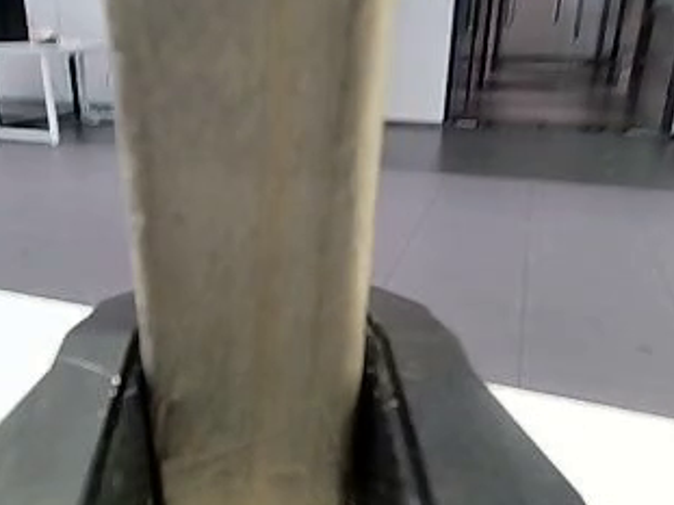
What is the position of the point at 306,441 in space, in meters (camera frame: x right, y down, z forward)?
(-0.003, 0.020, 0.069)

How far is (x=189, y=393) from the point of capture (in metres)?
0.065

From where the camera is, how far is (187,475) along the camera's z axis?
69mm

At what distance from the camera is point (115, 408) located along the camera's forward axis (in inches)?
2.44

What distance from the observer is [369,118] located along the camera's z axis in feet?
0.192

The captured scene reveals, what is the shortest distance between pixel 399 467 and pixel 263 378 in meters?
0.015

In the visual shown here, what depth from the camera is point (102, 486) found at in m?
0.056

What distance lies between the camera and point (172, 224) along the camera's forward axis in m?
0.059

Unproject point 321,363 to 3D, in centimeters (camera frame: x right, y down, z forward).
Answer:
(-0.2, 1.1, 6.5)

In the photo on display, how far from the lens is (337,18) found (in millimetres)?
55

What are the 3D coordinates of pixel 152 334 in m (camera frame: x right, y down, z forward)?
(-0.018, 0.008, 0.063)

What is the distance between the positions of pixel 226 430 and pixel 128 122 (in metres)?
0.033

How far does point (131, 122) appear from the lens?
0.056 metres

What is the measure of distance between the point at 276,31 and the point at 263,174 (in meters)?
0.012

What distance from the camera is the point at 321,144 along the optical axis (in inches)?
2.28

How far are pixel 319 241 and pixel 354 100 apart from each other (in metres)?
0.013

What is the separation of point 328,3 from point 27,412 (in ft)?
0.154
